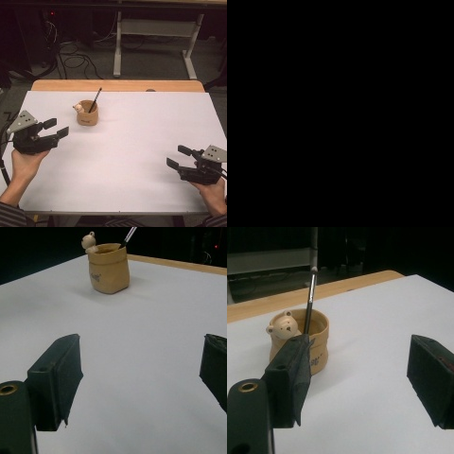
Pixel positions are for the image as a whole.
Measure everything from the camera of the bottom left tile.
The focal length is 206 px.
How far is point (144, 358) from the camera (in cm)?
24.2
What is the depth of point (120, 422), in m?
0.180
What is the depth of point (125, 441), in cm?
16.6
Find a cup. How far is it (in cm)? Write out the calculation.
Position in the image: (109, 270)
Opposite edges: (89, 264), (127, 260)
Apparent size = √((127 − 89)² + (264 − 260)²) = 38 px
Actual size ≈ 7.0 cm
Distance from the camera = focal length × actual size ÷ apparent size = 206 × 7.0 ÷ 38 = 37.9 cm
